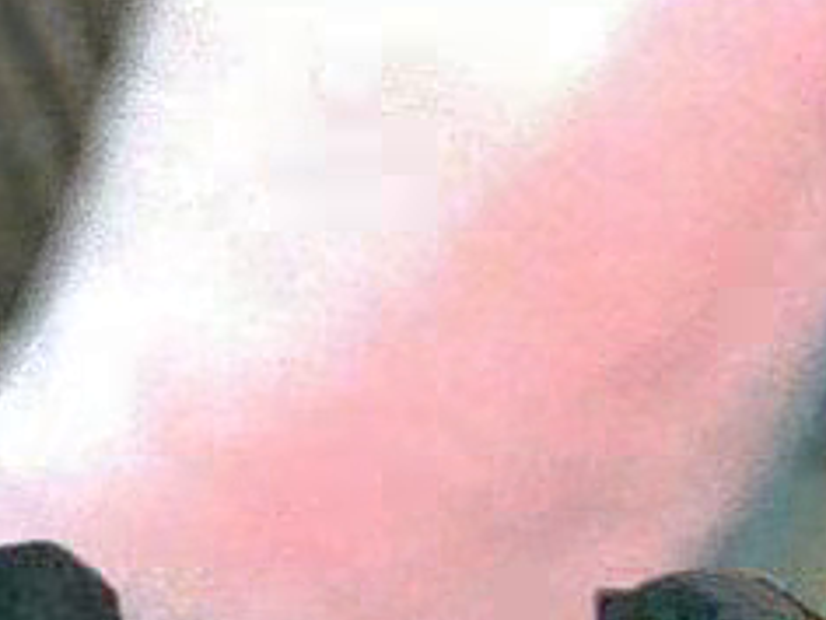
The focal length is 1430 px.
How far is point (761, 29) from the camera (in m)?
0.418
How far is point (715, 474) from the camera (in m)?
0.468
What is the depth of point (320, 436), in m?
0.470
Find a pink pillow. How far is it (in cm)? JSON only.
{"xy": [575, 29], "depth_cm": 42.6}
